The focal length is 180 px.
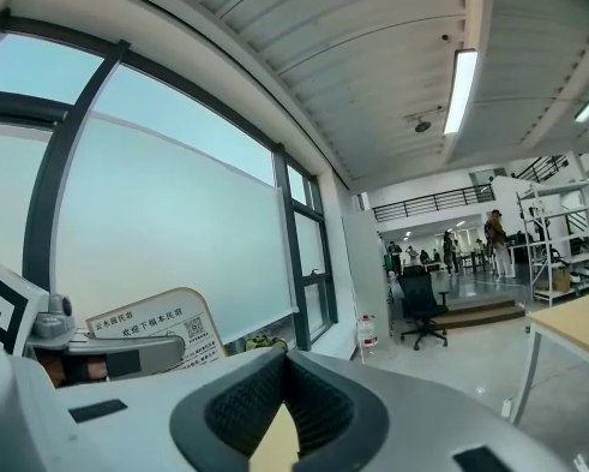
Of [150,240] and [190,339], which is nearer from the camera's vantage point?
[190,339]

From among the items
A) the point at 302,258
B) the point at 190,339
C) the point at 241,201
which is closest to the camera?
the point at 190,339

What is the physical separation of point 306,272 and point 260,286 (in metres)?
0.734

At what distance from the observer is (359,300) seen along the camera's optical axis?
2.111 metres

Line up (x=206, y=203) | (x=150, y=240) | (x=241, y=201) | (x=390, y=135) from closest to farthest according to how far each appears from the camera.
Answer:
1. (x=150, y=240)
2. (x=206, y=203)
3. (x=241, y=201)
4. (x=390, y=135)

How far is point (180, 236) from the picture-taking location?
861mm

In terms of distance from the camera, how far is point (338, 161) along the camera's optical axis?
273.2 cm

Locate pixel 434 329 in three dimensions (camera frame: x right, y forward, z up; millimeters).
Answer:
(1939, 1913, -1208)

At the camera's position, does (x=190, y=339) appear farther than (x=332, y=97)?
No

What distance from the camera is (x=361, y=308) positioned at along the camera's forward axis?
2078 millimetres

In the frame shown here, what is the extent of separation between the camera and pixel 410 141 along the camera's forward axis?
2373 millimetres

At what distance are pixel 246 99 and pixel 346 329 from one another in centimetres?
252.9

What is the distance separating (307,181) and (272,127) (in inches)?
41.77

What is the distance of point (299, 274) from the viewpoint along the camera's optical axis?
1647mm

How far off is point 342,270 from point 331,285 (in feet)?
0.791

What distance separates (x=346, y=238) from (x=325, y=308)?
0.963 m

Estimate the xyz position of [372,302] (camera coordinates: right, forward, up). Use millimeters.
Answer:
(970, 2038, -792)

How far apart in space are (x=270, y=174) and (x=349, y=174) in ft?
6.531

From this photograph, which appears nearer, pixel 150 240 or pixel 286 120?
pixel 150 240

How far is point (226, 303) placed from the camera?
38.96 inches

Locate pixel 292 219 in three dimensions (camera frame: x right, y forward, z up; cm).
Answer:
(-2.3, 175.9, 16.4)

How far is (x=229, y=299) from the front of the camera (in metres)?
1.018

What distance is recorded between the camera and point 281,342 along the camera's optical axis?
96.1 cm
